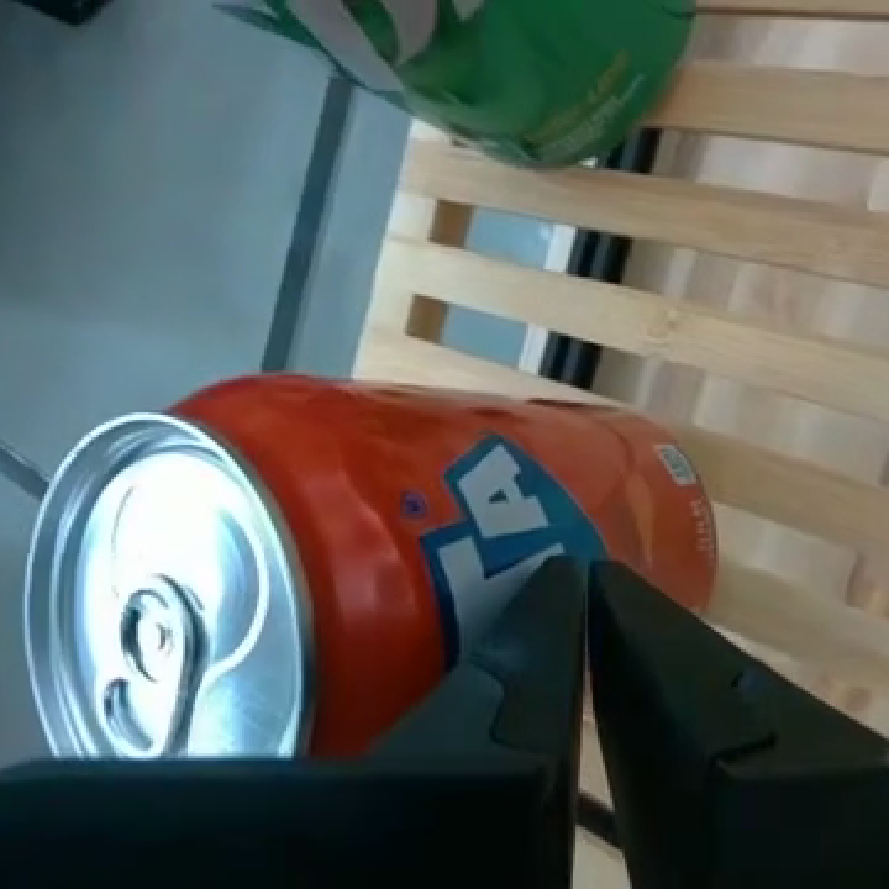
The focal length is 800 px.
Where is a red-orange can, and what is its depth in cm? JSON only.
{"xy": [297, 529], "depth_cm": 9.5}
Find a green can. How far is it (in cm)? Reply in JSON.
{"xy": [534, 75], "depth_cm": 15.1}
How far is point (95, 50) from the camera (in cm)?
198.0
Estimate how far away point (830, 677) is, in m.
0.17
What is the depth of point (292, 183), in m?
1.63
